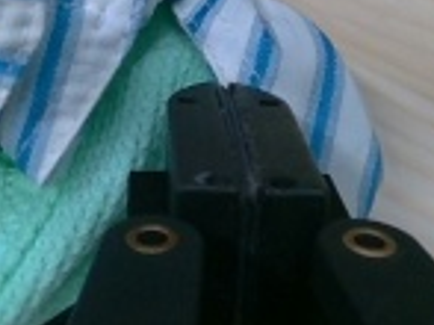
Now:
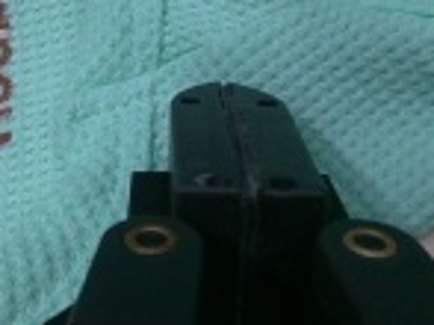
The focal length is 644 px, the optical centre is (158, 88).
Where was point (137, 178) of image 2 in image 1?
on the gripper
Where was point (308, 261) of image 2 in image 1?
on the gripper
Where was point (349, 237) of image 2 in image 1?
on the gripper
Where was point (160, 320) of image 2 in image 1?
on the gripper
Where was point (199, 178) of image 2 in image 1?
on the gripper
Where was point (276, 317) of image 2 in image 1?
on the gripper
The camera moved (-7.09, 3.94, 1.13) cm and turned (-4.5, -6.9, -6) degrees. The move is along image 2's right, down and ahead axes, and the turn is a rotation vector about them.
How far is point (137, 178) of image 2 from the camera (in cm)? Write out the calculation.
Same point in image 1: it moves with the camera, so can't triangulate
Estimated depth ~ 8.3 cm
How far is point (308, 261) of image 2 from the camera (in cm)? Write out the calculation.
Same point in image 1: it moves with the camera, so can't triangulate
Estimated depth ~ 7.2 cm
